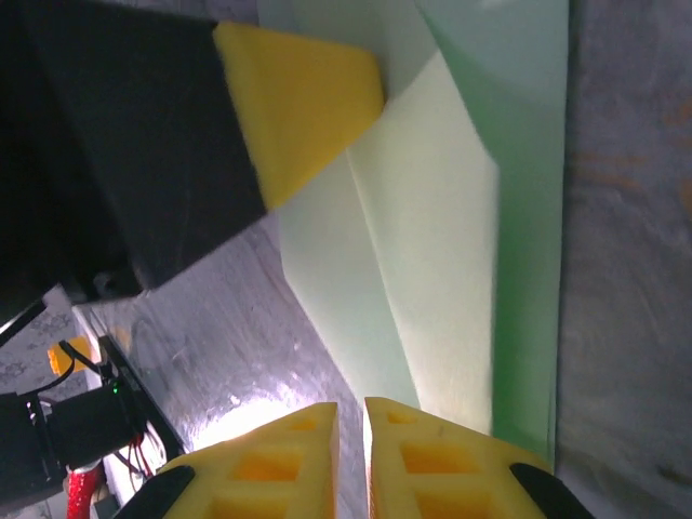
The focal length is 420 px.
I need to know which is nearer the camera, the spot at (x=356, y=168) or the spot at (x=291, y=242).
the spot at (x=356, y=168)

The spot at (x=634, y=181) or the spot at (x=324, y=293), farther from camera?
the spot at (x=324, y=293)

What is the distance between the camera and the spot at (x=106, y=103)?
0.073 m

Which is farther away in this picture, the spot at (x=174, y=391) or the spot at (x=654, y=407)?
the spot at (x=174, y=391)

